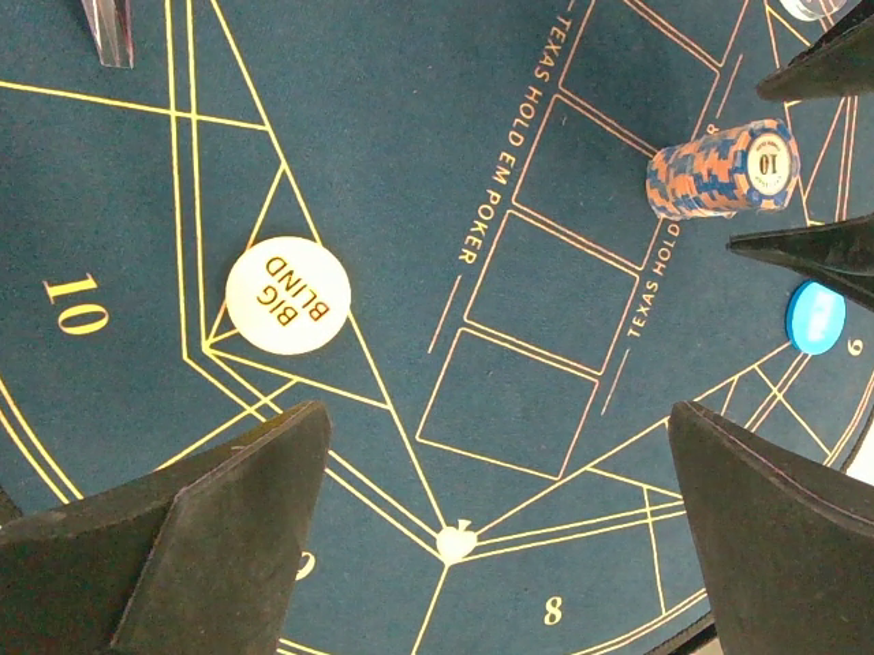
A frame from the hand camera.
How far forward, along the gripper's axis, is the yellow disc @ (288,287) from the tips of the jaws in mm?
93 mm along the approach axis.
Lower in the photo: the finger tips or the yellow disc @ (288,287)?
In the photo, the finger tips appear lower than the yellow disc @ (288,287).
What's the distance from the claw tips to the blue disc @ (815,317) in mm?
The fingertips are 315 mm from the blue disc @ (815,317).
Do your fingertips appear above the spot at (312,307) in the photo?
No.
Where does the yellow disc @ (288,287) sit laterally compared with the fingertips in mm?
92 mm left, more or less.
